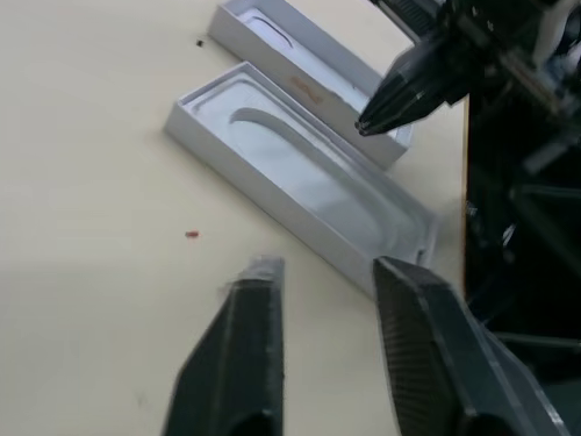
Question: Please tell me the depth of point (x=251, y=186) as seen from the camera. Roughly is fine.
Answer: 248 mm

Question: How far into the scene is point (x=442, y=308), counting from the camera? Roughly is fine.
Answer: 72 mm

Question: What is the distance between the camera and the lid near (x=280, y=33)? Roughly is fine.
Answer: 397 mm

